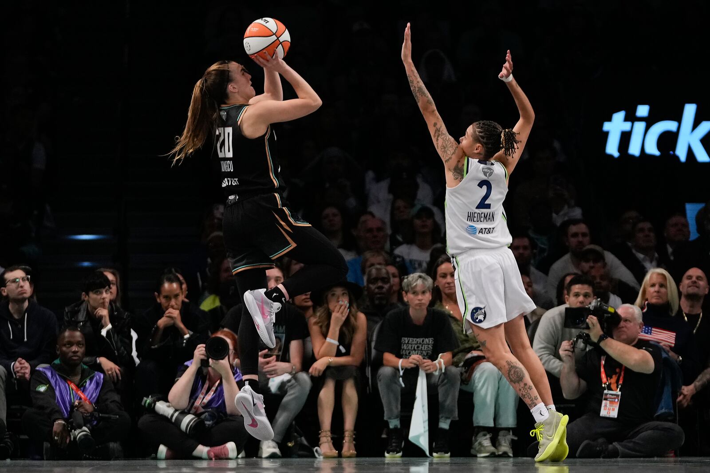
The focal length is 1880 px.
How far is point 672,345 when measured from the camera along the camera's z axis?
1745cm

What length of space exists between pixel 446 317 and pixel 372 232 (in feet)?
10.5

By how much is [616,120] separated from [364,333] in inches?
287

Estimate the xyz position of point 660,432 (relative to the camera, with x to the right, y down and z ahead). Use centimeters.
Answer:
(251, 162, 1551)

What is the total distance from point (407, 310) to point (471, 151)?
4.81m

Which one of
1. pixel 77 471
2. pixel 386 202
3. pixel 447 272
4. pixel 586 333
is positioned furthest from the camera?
pixel 386 202

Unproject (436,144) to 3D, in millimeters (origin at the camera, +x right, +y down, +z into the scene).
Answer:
(578, -650, 13283)

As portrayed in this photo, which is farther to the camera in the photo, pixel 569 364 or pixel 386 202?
pixel 386 202

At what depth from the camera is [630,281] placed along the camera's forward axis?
2027 cm

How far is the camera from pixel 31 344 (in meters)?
17.8

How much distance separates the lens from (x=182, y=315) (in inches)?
715

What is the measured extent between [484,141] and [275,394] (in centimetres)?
506

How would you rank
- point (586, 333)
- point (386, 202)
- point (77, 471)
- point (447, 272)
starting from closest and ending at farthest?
1. point (77, 471)
2. point (586, 333)
3. point (447, 272)
4. point (386, 202)

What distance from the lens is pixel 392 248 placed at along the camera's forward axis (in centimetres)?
2169

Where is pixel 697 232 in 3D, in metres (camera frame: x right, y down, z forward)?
(4.11, -0.05, 22.61)

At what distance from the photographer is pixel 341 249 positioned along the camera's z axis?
21.3m

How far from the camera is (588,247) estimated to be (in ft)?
64.6

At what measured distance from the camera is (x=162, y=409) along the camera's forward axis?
16.6 metres

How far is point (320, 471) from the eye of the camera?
11.3m

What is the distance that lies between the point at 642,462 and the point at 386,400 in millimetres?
4240

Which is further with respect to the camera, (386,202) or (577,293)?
(386,202)

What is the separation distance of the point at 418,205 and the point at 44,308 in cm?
554

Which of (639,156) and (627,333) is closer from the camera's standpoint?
(627,333)
